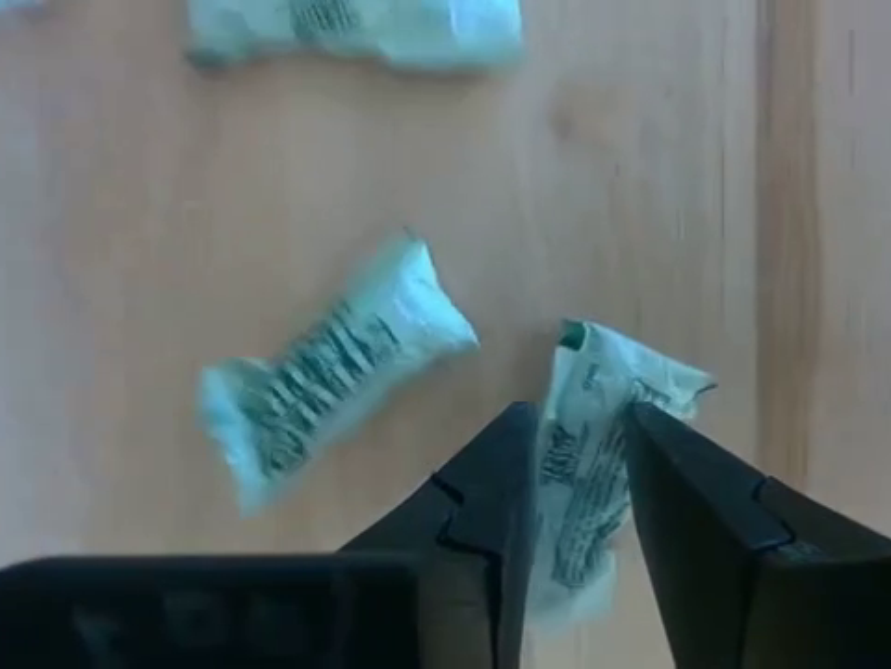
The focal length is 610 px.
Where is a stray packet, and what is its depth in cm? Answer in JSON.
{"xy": [286, 402], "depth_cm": 10.5}
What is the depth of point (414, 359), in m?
0.105
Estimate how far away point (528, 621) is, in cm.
11.2
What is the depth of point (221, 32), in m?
0.105
